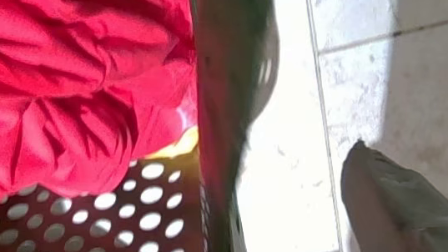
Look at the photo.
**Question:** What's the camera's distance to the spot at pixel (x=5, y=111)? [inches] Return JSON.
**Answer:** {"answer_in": 10}

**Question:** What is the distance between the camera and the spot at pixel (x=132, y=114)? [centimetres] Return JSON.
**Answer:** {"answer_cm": 31}

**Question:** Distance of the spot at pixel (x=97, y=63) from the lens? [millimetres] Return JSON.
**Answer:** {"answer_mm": 263}

